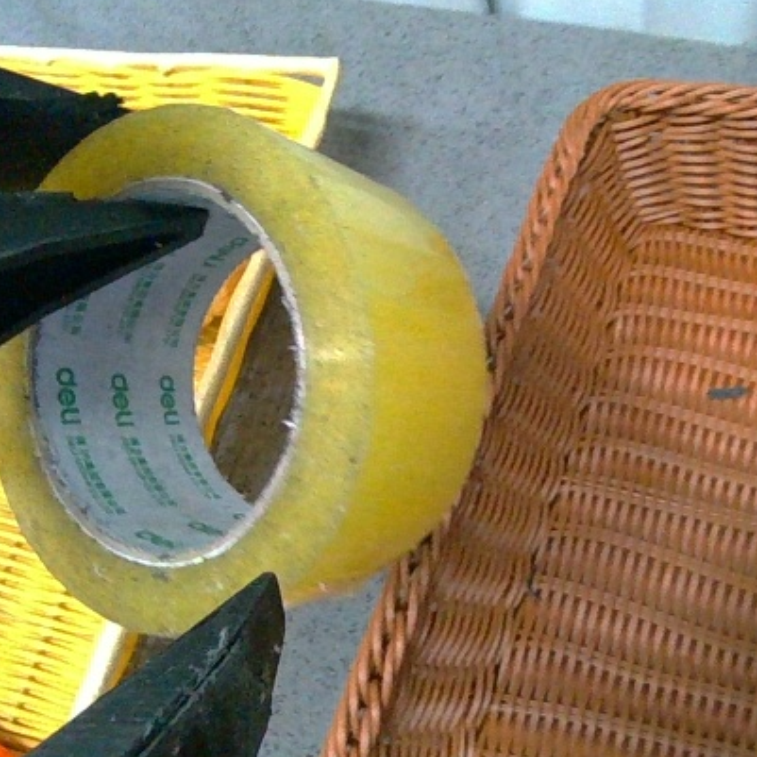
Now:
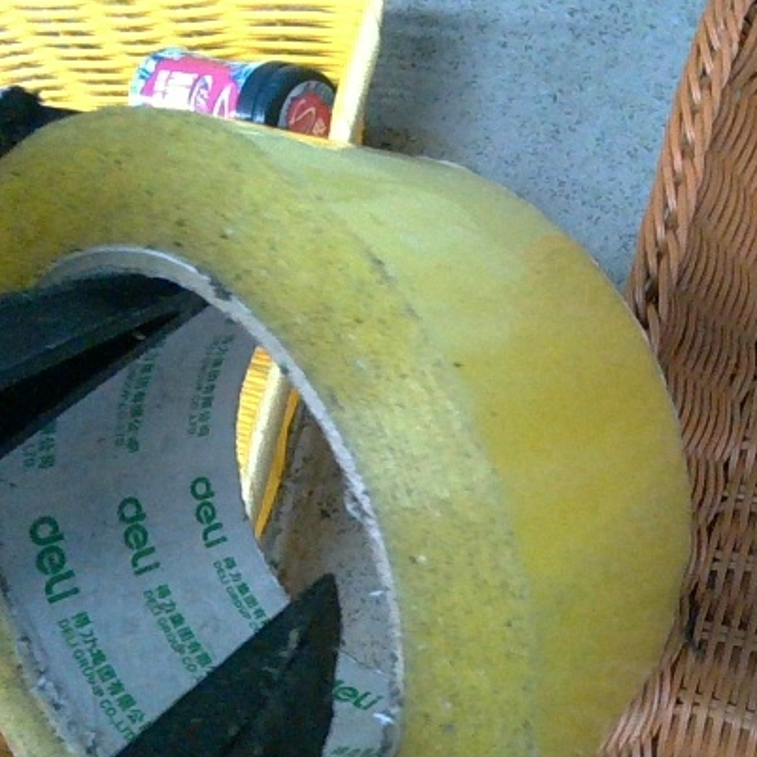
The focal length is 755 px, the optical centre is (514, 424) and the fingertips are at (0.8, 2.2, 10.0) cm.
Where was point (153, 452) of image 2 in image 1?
[140, 347]
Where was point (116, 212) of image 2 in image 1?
[169, 157]
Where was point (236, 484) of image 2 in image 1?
[190, 388]
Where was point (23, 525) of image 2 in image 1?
[53, 369]
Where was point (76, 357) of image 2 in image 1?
[123, 244]
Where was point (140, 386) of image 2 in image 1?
[140, 296]
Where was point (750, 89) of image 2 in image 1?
[595, 184]
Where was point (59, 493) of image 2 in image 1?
[78, 355]
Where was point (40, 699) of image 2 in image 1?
[51, 478]
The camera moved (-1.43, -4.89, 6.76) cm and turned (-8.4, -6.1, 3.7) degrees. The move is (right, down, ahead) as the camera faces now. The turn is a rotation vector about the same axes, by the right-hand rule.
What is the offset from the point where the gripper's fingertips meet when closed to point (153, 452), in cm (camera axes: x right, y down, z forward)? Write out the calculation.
Match in image 1: (140, 347)
Lens distortion: small
With the camera's turn undone = (140, 347) rotated by (8.4, 6.1, -3.7) degrees = (221, 260)
Parallax in y = 260 − 452 = -192 px
Pixels from centre = 260 − 424 = -164 px
Depth = (focal length × move down − pixels from centre × move ahead) / parallax = (755 × (-4.89) − (-164) × 6.76) / (-192) = (-3691.95 − (-1108.64)) / (-192) = -2583.31 / (-192) = 13.5 cm
Right of the camera = (x − centre x) × depth / focal length = (153 − 514) × 13.5 / 755 = -6.5 cm
Down from the camera = (y − centre y) × depth / focal length = (452 − 424) × 13.5 / 755 = 0.5 cm
Offset = (right, down, depth) − fingertips = (-6.5, 0.5, 13.5) − (0.8, 2.2, 10.0) = (-7.3, -1.7, 3.5) cm
Between the fingers? no
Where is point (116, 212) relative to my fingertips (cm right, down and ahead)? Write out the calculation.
Match in image 1: (169, 157)
Lens distortion: small
With the camera's turn undone = (169, 157) rotated by (8.4, 6.1, -3.7) degrees = (224, 61)
Parallax in y = 61 − 212 = -151 px
Pixels from centre = 61 − 424 = -363 px
Depth = (focal length × move down − pixels from centre × move ahead) / parallax = (755 × (-4.89) − (-363) × 6.76) / (-151) = (-3691.95 − (-2453.88)) / (-151) = -1238.07 / (-151) = 8.2 cm
Right of the camera = (x − centre x) × depth / focal length = (116 − 514) × 8.2 / 755 = -4.3 cm
Down from the camera = (y − centre y) × depth / focal length = (212 − 424) × 8.2 / 755 = -2.3 cm
Offset = (right, down, depth) − fingertips = (-4.3, -2.3, 8.2) − (0.8, 2.2, 10.0) = (-5.1, -4.5, -1.8) cm
Between the fingers? no
